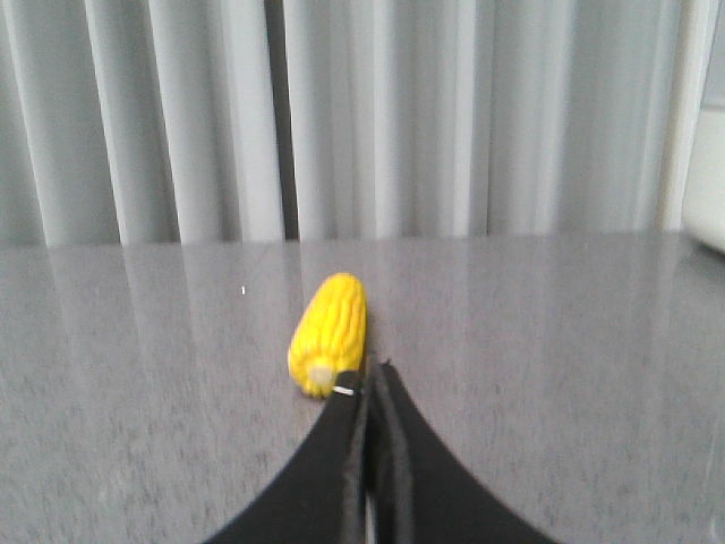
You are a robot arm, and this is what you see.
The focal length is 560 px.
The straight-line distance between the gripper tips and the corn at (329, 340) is 26.5 centimetres.
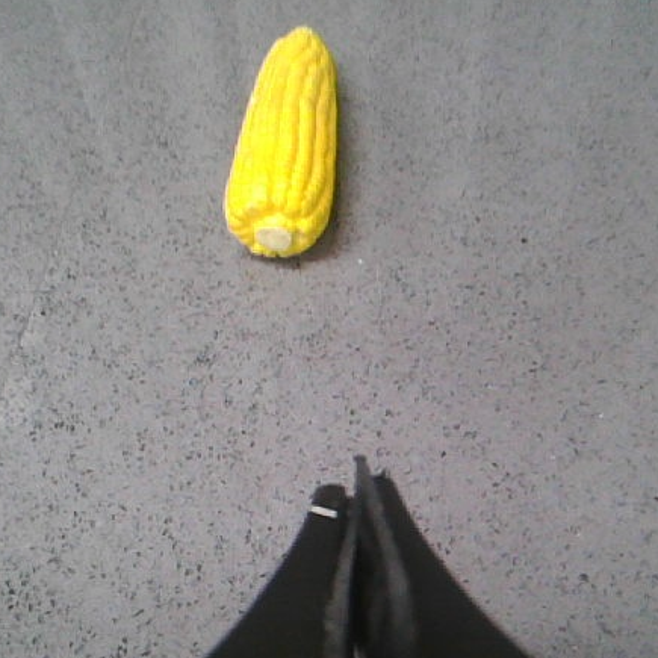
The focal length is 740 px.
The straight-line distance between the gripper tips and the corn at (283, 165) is 25.9 centimetres.
